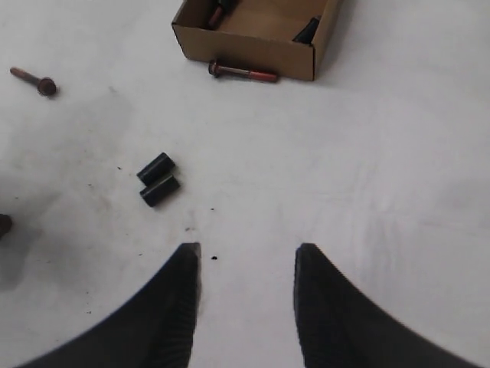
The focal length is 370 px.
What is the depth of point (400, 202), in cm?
31.6
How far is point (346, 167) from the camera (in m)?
0.339
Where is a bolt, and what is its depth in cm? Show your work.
Position in the image: (217, 69)
Opposite edges: (208, 66), (273, 81)
Size in the image = √((273 - 208)² + (81 - 66)²) = 67 px
True size ≈ 7.1 cm
Distance from the camera = focal length · true size / size in the image = 370 · 7.1 / 67 = 39.2 cm
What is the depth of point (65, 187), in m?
0.373
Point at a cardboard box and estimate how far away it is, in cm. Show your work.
Position in the image: (253, 38)
Opposite edges: (178, 40), (328, 40)
Size in the image = 328 - 178 = 150 px
True size ≈ 15.7 cm
Distance from the camera = focal length · true size / size in the image = 370 · 15.7 / 150 = 38.7 cm
